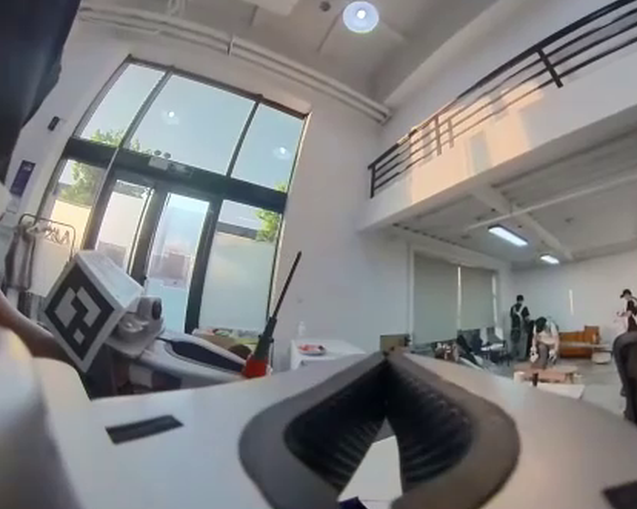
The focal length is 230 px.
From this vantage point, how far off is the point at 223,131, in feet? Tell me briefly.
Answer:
Approximately 11.5 feet.
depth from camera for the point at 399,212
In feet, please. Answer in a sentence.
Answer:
The depth is 9.4 feet.
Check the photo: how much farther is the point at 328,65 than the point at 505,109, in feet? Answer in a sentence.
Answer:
My estimate is 7.8 feet.
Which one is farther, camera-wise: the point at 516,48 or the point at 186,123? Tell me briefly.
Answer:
The point at 186,123, by depth.
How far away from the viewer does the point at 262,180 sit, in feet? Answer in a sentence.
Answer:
The point at 262,180 sits about 11.9 feet away.
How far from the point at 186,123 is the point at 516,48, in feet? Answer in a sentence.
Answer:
The distance is about 15.5 feet.
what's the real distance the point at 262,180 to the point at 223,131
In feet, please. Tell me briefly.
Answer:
~3.4 feet
